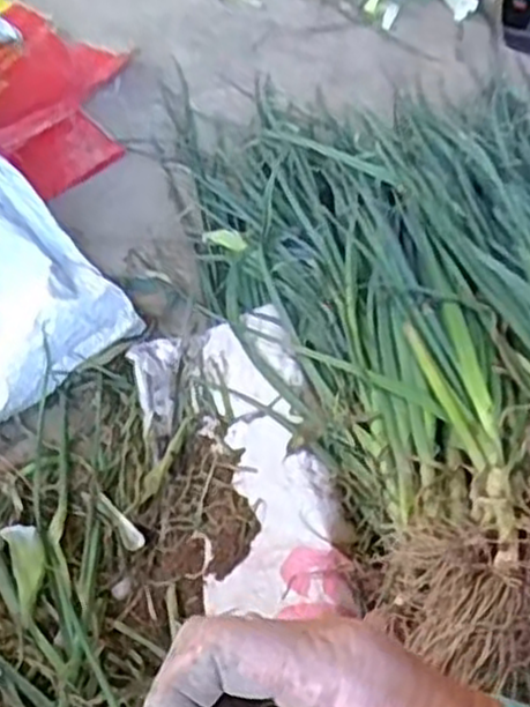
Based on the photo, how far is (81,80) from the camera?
3.945 ft

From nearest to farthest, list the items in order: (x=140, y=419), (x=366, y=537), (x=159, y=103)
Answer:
1. (x=366, y=537)
2. (x=140, y=419)
3. (x=159, y=103)

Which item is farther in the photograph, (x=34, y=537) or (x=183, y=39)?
(x=183, y=39)

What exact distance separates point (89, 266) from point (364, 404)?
1.252ft

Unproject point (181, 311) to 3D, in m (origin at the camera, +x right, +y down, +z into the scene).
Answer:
(-0.094, -0.041, 0.969)

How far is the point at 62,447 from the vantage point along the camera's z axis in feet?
2.751

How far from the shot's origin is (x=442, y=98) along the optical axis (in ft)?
4.165

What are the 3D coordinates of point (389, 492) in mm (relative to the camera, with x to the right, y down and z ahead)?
(104, 120, 730)

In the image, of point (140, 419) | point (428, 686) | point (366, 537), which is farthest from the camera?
point (140, 419)

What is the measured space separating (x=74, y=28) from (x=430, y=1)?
0.524 meters

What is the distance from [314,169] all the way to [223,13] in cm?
44.7

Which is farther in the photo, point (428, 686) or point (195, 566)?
point (195, 566)

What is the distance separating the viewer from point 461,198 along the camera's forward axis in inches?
38.28

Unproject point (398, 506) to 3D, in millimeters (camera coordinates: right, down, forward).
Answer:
(110, 129, 716)

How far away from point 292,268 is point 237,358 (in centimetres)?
10.8

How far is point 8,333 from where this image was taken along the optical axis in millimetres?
896

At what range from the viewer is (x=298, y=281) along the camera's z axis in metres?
0.901

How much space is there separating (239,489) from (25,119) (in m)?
0.600

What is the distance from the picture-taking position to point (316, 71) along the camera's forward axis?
1.332m

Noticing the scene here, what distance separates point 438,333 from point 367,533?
0.191m

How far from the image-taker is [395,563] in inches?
25.38

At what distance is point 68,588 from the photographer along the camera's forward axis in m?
0.721
